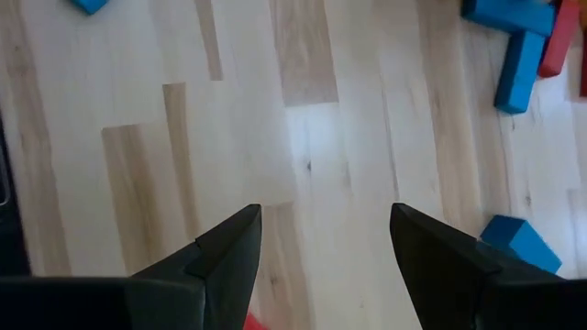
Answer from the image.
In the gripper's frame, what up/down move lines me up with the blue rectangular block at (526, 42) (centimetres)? up 6.8 centimetres
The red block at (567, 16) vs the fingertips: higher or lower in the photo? higher
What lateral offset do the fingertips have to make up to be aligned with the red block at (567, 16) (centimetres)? right 25.4 centimetres
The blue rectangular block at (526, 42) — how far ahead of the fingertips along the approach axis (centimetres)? 20.5 centimetres
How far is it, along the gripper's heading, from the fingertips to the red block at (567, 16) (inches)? 9.0 inches
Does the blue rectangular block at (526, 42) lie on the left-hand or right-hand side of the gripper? right
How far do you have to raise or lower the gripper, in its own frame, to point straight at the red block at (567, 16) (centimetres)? up 9.2 centimetres
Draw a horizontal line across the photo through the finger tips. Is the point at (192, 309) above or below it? below
